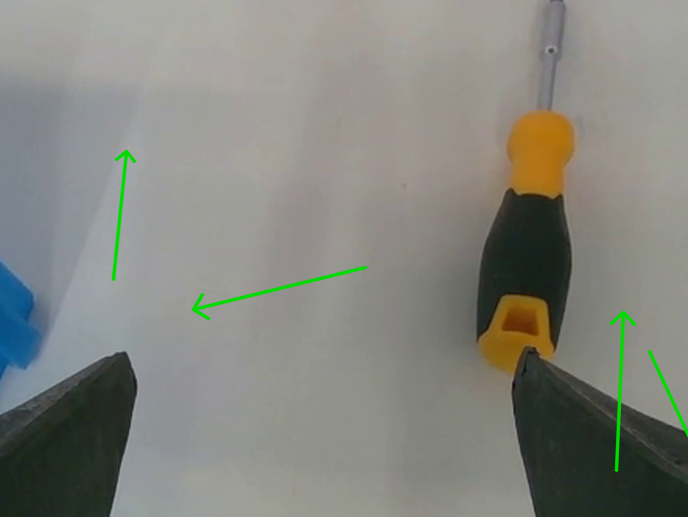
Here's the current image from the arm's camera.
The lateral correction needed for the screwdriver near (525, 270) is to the right.
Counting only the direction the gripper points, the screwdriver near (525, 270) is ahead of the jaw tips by 7 cm.
